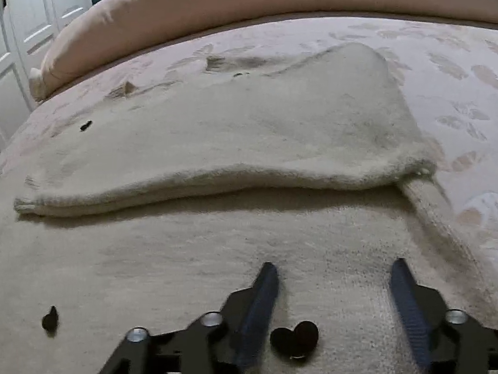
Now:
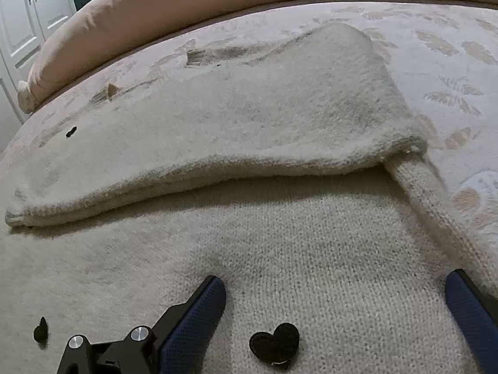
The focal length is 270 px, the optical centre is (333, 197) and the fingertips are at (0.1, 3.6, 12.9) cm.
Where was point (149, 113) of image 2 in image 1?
[171, 116]
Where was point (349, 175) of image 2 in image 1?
[365, 191]
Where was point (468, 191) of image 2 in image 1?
[471, 210]
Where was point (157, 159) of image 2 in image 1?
[182, 163]
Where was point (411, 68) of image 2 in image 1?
[423, 91]
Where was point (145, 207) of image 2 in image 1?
[167, 207]
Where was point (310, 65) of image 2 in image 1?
[329, 84]
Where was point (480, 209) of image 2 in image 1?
[482, 227]
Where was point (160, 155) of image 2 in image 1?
[185, 159]
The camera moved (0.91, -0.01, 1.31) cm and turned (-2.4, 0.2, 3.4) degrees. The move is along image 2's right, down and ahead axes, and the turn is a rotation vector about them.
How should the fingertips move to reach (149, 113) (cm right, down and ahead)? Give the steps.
Same point in image 1: (171, 116)
Lens distortion: too large to triangulate
Estimated depth ~ 18.1 cm
Right of the camera ~ -15.5 cm
Down from the camera ~ -7.1 cm
Offset = (right, down, depth) - fingertips = (-15.5, -7.1, 18.1) - (0.1, 3.6, 12.9) = (-15.6, -10.7, 5.2) cm
If I closed now, would that point be between the fingertips? no
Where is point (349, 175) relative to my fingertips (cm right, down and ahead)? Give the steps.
Same point in image 1: (365, 191)
Lens distortion: small
Without the rotation = (365, 191) rotated by (2.4, -0.2, -3.4) degrees = (363, 178)
Parallax in x = 363 - 349 = 14 px
Pixels from centre = 363 - 333 = 30 px
Depth = (focal length * move right - pixels from centre * move ahead) / parallax = (270 * 0.91 - 30 * 1.31) / 14 = (245.7 - 39.3) / 14 = 206.4 / 14 = 14.7 cm
Right of the camera = (x - centre x) * depth / focal length = (349 - 333) * 14.7 / 270 = 0.9 cm
Down from the camera = (y - centre y) * depth / focal length = (175 - 197) * 14.7 / 270 = -1.2 cm
Offset = (right, down, depth) - fingertips = (0.9, -1.2, 14.7) - (0.1, 3.6, 12.9) = (0.8, -4.8, 1.8) cm
If I closed now, would that point be between the fingertips? no
